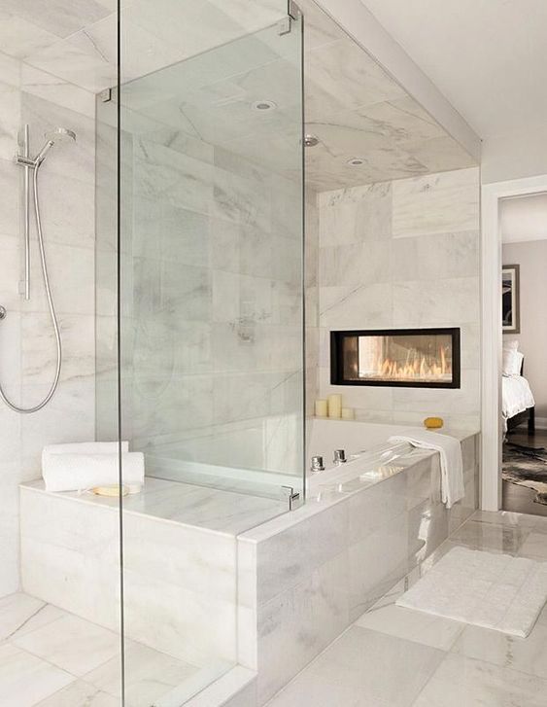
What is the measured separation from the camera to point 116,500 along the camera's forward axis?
2299 mm

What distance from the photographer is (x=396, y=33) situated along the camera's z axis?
2711mm

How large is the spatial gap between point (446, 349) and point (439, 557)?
163 centimetres

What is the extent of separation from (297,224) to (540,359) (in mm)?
6207

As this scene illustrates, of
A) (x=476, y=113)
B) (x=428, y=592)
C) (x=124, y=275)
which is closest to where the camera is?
(x=124, y=275)

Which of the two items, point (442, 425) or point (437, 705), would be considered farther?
point (442, 425)

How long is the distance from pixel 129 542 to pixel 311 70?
2.13m

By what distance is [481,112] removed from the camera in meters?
3.55

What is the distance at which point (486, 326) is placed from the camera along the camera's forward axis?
399 cm

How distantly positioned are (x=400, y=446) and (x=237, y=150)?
189 cm

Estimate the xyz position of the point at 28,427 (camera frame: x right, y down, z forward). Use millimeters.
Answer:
(-1055, 318, 2650)

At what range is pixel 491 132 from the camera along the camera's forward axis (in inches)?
152

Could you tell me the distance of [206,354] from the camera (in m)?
1.81

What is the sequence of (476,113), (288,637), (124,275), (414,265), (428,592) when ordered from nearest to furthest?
(124,275), (288,637), (428,592), (476,113), (414,265)

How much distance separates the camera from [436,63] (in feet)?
9.78

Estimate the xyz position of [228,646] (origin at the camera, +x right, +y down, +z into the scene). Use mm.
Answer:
(-130, 849, 1785)

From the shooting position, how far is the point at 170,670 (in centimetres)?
159

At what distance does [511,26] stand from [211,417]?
2.16 metres

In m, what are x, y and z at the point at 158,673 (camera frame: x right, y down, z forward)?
(-0.29, 0.81, 1.56)

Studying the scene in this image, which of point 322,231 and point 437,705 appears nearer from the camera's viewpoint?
point 437,705

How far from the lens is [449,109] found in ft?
11.2

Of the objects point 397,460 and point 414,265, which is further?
point 414,265

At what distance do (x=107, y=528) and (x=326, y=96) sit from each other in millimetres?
2166
